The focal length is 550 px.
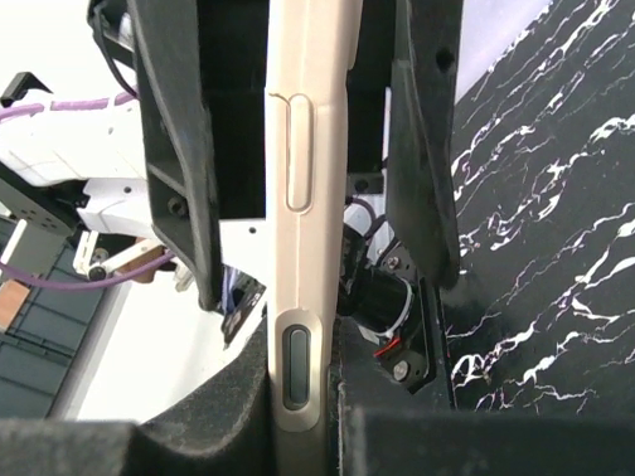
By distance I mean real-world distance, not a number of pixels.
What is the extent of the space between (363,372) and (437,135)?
0.098m

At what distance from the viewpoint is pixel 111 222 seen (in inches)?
20.13

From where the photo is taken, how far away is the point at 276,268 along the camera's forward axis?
92mm

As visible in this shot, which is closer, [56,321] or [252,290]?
[252,290]

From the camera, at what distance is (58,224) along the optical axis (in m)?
0.506

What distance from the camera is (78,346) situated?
2327mm

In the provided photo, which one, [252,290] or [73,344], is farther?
[73,344]

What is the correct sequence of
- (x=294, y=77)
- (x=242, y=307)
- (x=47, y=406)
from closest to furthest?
(x=294, y=77) < (x=242, y=307) < (x=47, y=406)

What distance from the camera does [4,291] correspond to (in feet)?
7.531

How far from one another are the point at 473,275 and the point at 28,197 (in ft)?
1.299

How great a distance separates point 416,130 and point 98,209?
39.7cm

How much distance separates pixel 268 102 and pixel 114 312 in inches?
101.95

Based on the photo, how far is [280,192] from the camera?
0.087 metres

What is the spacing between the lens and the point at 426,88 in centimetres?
17.8

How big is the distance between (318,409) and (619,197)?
382 mm

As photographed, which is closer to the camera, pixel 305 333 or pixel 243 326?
pixel 305 333

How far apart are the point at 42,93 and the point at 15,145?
0.054 metres

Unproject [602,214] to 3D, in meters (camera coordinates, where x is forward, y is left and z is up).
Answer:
(0.394, -0.211, 0.017)

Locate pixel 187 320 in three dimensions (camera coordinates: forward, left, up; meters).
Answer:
(2.612, 0.617, -0.394)

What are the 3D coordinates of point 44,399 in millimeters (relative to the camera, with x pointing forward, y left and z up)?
(2138, 1063, -633)

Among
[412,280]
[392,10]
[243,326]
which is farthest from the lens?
[243,326]

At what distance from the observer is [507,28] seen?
2.142 ft

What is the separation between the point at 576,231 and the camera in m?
0.410
